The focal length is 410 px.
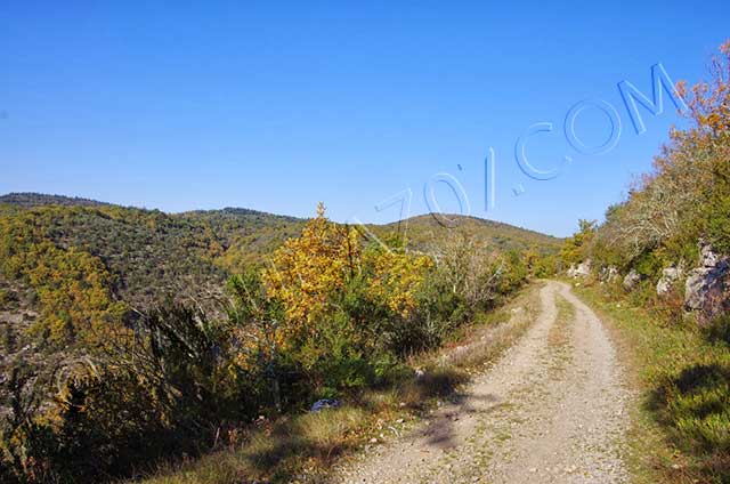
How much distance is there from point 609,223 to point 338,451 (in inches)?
1487

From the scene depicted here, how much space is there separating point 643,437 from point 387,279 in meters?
7.89

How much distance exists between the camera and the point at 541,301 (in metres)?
26.2

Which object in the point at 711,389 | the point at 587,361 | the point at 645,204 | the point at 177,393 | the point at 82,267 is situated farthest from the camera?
the point at 82,267

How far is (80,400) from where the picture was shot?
6.73 m

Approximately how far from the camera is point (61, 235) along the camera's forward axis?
63.3 m

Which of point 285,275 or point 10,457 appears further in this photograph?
point 285,275

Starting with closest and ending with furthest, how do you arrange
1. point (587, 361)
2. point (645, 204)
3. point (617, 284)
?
1. point (587, 361)
2. point (645, 204)
3. point (617, 284)

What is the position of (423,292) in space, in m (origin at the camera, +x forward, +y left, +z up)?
(16.89, -2.43, -2.10)

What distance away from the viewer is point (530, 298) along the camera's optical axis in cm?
2950

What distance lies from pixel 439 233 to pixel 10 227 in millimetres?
64769

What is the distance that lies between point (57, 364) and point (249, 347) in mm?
3397

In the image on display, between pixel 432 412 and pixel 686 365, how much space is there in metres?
4.94

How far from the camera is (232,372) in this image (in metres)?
7.90

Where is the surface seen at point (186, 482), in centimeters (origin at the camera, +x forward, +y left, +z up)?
(430, 188, -253)

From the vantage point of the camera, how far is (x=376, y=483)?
461cm

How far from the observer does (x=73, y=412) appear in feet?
21.6

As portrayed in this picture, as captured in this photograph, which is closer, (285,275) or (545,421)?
(545,421)

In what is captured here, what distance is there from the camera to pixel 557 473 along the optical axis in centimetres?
462

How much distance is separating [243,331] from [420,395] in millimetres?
3879

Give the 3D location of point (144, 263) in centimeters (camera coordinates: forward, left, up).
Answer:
(5353, 2894, -277)

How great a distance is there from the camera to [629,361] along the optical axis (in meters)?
9.98

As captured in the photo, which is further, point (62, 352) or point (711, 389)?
point (62, 352)
